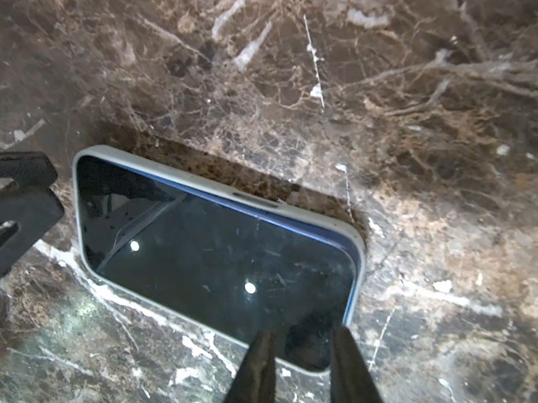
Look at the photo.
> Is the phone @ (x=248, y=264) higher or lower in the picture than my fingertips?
higher
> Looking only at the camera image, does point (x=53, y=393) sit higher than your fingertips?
no
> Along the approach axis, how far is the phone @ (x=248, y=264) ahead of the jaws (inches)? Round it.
2
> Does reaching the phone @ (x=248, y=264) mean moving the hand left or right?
left
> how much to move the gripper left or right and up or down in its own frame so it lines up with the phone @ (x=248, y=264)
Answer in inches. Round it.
left: 1; down: 1
